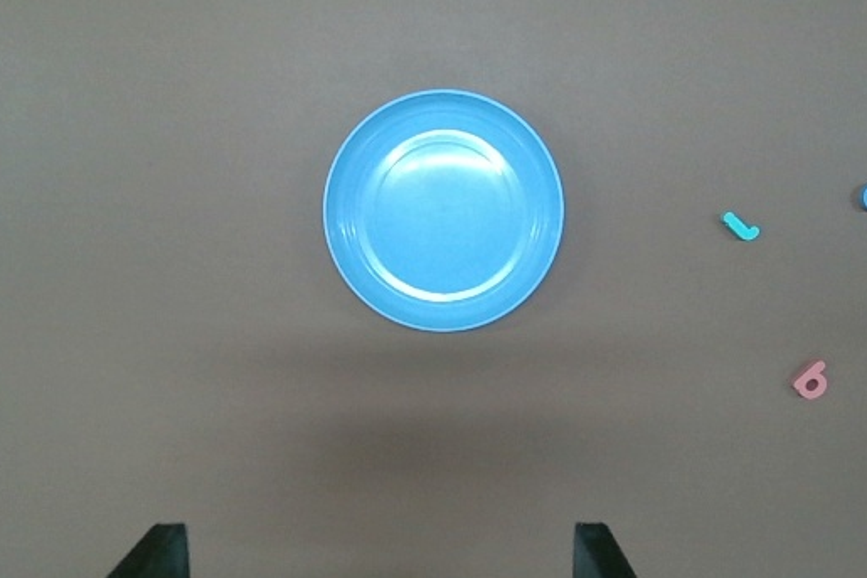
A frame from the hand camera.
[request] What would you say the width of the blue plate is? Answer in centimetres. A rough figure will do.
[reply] 20
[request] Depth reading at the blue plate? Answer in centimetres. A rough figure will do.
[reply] 55
